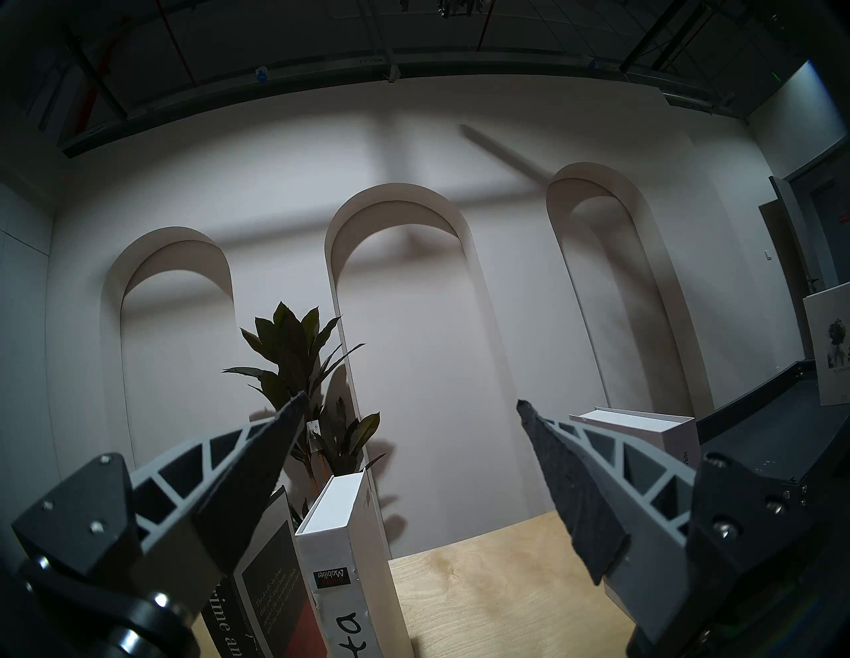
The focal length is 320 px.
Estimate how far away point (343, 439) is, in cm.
143.0
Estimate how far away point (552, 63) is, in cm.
208.7
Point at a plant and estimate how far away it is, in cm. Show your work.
Pixel: (287, 341)
Edges: (266, 397), (318, 310)
Size in pixels = sqrt((318 - 266)**2 + (397 - 310)**2) = 101 px
True size ~ 40.2 cm
Distance from the camera = focal length * true size / size in pixels = 320 * 40.2 / 101 = 127.4 cm
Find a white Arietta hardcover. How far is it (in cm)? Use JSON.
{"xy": [340, 545], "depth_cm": 21.9}
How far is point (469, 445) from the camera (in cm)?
171.2
